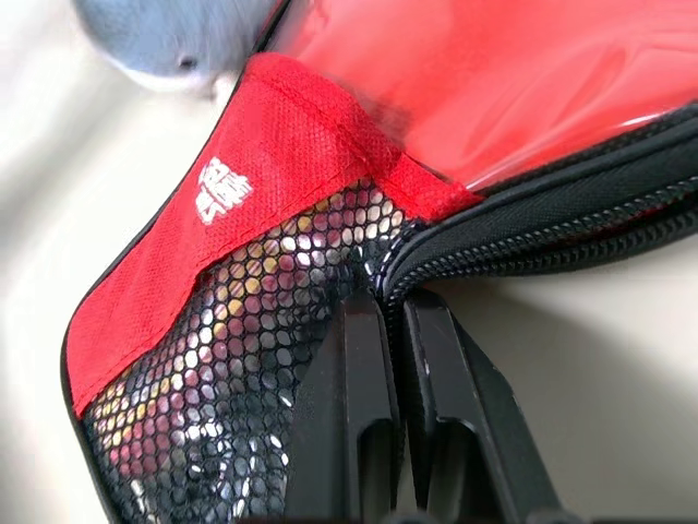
depth from camera for the spot at (297, 129)
1: 2.7 inches
2: 4.1 inches
2: 4.1 inches
Find the distance between the spot at (95, 294) and the camera.
1: 5.8 inches
2: 10.5 inches
1: 5.8 inches
Give me the range from the camera to the spot at (365, 341).
1: 5.8 inches
2: 2.8 inches
3: 12.2 inches
2: 2.8 inches
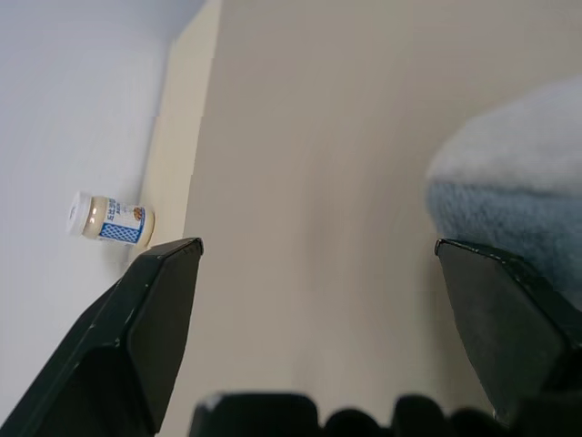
depth from camera for the spot at (497, 224)
1: 3.4 inches
2: 2.1 inches
3: 5.5 inches
4: 1.3 inches
1: 3.4 inches
Find the distance between the spot at (155, 259) and the camera.
1: 3.0 inches
2: 5.0 inches
3: 8.4 inches
1: 3.0 inches
Give me the range from the camera to the spot at (433, 408).
1: 3.6 inches
2: 2.2 inches
3: 1.3 inches
4: 0.8 inches
2: 2.2 inches
